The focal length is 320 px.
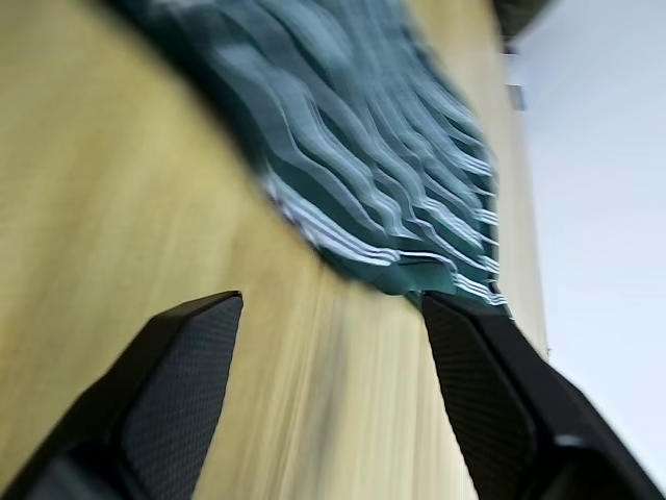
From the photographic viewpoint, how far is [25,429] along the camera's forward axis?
0.226ft

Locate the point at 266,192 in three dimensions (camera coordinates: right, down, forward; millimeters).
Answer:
(-28, -33, 134)

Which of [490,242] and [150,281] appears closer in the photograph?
[150,281]

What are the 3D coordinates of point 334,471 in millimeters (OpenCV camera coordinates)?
(1, 88, 138)

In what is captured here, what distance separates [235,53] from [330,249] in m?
0.088

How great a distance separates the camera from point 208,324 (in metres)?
0.079

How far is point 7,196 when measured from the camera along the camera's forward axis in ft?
0.243

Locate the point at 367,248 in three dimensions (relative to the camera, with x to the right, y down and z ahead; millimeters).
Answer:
(19, -11, 170)

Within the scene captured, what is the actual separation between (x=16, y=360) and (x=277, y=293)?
0.255 ft

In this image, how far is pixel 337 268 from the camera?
0.525 feet

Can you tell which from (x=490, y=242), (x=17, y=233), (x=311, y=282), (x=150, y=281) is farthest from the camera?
(x=490, y=242)

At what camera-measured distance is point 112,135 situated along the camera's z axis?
3.72 inches

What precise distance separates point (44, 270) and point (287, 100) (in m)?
0.110

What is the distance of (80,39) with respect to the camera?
91 mm

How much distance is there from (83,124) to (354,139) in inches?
4.88

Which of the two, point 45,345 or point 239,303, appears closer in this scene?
point 45,345

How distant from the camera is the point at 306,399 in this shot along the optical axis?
132mm

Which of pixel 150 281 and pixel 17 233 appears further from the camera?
pixel 150 281

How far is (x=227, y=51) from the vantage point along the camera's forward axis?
12.1cm

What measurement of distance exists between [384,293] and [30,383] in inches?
6.11

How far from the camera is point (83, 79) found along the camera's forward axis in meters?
0.091

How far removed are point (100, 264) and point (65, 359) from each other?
2.6 centimetres

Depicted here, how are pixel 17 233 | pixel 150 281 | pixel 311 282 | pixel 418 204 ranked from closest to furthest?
pixel 17 233, pixel 150 281, pixel 311 282, pixel 418 204
